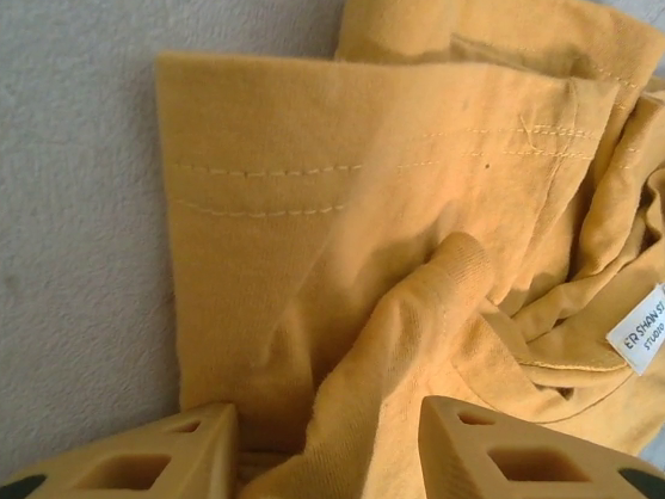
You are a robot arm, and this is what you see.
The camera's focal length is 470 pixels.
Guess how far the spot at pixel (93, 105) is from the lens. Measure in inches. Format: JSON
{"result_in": 2.6}
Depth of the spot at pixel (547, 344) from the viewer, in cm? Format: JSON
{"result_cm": 15.9}
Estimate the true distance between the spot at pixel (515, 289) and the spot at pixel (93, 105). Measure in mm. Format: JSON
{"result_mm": 132}
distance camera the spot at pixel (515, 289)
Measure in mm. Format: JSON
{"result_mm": 153}
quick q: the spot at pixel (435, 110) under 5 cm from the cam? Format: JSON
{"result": false}
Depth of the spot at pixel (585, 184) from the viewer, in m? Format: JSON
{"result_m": 0.160}
